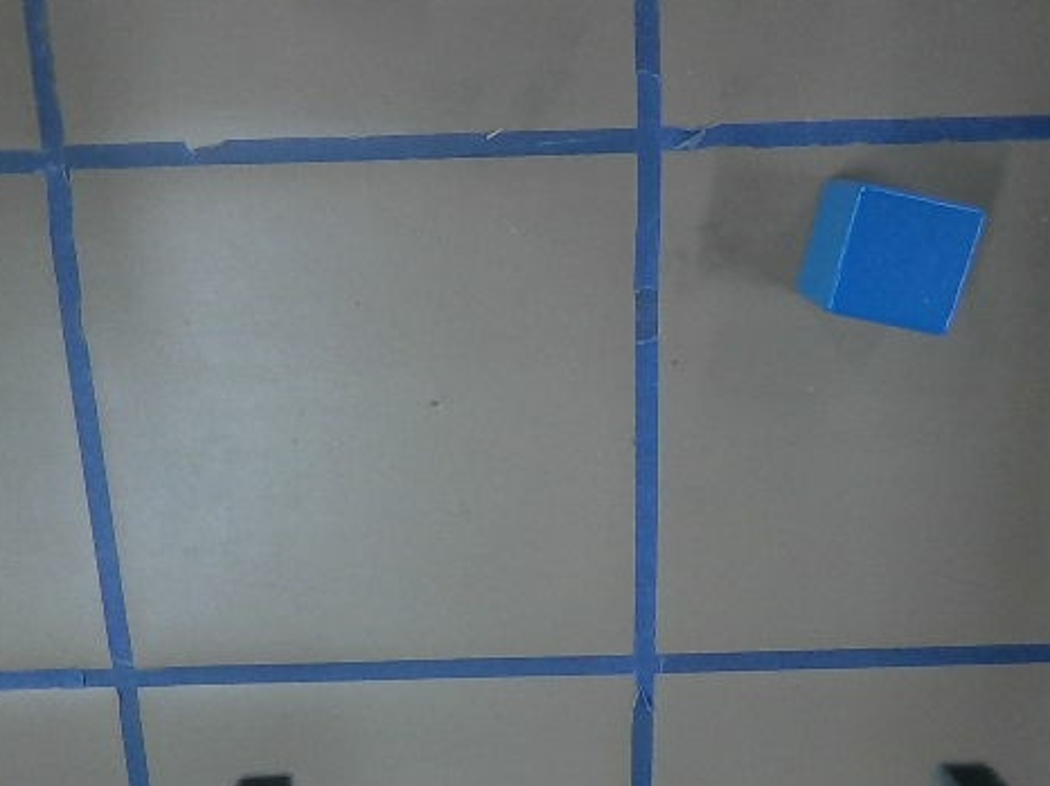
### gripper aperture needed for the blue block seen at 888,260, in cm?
6.1 centimeters

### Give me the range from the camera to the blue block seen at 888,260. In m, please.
0.394 meters

